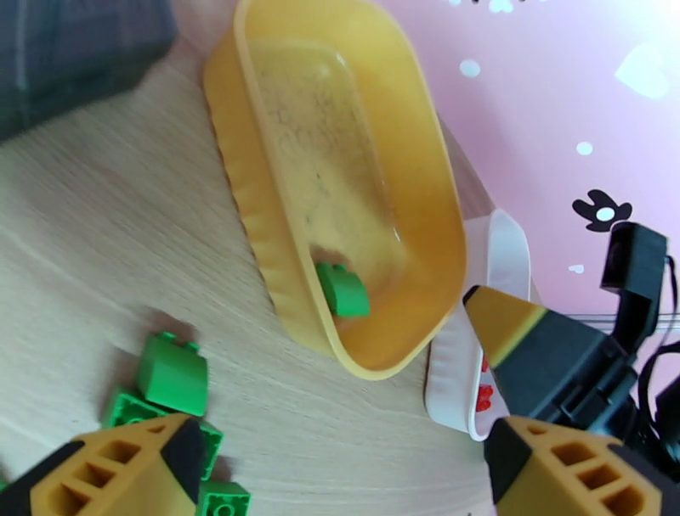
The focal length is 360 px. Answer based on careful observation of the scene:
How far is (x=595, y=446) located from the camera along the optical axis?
61 millimetres

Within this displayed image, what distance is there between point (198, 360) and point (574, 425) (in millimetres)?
189

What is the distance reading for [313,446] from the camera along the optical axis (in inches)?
9.57

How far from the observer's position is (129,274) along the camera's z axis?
0.524ft

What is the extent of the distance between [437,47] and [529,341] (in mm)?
310

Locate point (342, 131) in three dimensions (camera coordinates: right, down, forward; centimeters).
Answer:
(0.0, -10.6, 26.7)

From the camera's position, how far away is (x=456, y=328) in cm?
32.7

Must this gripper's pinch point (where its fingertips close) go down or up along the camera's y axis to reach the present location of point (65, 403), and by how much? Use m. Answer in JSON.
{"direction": "down", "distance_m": 0.022}

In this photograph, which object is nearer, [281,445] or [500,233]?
[281,445]

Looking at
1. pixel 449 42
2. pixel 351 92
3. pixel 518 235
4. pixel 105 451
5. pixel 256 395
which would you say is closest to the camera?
pixel 105 451

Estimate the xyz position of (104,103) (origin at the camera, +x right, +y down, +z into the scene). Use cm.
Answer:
(-12.9, -8.8, 14.3)

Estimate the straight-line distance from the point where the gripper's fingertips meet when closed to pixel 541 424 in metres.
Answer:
0.05

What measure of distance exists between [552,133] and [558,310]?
545 mm

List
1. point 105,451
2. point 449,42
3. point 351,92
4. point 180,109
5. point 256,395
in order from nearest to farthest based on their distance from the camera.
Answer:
point 105,451
point 180,109
point 256,395
point 351,92
point 449,42

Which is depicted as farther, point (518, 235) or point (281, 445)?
point (518, 235)

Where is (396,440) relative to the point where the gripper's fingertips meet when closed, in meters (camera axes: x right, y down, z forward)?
(0.050, 0.123, 0.227)

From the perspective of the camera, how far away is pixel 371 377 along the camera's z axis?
0.19 metres

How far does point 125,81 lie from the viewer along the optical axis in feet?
0.43

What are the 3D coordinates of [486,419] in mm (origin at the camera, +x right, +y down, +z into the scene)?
(171, 183, 370)

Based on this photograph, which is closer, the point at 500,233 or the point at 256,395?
the point at 256,395

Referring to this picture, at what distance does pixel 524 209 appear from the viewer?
1.600 feet

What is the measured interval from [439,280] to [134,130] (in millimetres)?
244

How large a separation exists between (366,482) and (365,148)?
298 millimetres

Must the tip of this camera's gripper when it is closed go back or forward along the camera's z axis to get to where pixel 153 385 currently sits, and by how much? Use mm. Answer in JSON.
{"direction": "forward", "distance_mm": 49}

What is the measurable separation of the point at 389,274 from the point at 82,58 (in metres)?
0.27

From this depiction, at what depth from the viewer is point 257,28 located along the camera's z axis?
0.19 metres

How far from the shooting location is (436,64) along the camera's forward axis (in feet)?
1.07
